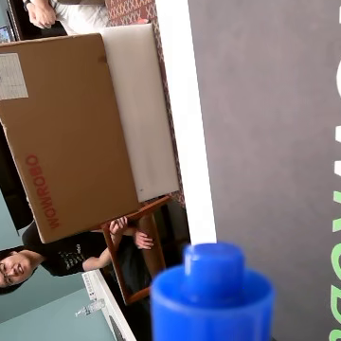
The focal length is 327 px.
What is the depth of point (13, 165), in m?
0.708
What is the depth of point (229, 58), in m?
0.293
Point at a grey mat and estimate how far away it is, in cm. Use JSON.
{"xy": [279, 98], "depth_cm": 25.6}
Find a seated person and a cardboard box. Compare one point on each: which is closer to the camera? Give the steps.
Seated person: pixel (43, 259), depth ~ 192.2 cm
Cardboard box: pixel (56, 136), depth ~ 66.3 cm
Depths: 66.3 < 192.2
Answer: cardboard box
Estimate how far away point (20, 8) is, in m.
1.842
